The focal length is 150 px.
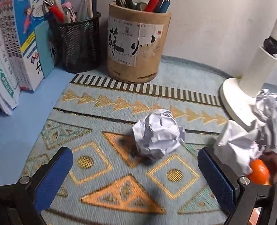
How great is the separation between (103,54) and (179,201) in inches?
10.56

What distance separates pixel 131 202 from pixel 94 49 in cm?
24.3

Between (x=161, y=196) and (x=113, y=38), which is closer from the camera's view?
(x=161, y=196)

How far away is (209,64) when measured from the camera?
300 millimetres

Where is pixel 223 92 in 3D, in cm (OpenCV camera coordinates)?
(15.5, -3.5, 24.3)

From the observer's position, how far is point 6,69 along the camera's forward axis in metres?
0.154

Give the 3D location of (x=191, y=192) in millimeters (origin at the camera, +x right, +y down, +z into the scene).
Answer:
(58, 89, 144)

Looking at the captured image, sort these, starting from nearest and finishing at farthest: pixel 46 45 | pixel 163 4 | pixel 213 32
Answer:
pixel 163 4 → pixel 46 45 → pixel 213 32

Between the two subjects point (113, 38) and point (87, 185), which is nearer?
point (87, 185)

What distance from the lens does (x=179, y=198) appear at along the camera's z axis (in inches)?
5.45

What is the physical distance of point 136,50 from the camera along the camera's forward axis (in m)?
0.203

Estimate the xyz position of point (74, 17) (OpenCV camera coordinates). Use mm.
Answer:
(-103, -151, 193)

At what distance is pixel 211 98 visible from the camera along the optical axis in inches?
9.93

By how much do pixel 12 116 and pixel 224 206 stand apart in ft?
0.878

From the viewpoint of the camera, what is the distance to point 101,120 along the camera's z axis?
0.635 ft

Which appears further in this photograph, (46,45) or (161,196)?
(46,45)

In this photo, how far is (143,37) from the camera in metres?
0.189

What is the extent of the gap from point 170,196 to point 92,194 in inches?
3.18

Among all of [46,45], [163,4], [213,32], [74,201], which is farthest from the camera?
[213,32]

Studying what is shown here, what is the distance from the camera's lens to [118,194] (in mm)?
136

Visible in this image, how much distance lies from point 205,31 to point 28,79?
0.331 m

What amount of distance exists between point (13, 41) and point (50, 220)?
8.77 inches

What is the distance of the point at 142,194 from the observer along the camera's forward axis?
0.139 metres
